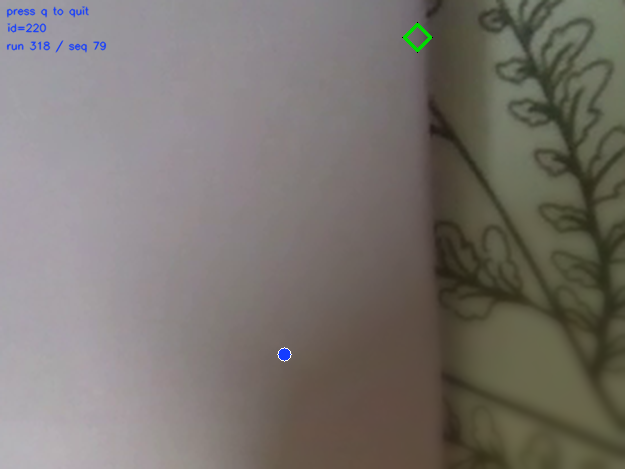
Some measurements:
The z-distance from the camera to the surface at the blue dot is 7 cm.
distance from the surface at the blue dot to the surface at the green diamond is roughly 3 cm
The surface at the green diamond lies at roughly 6 cm from the camera.
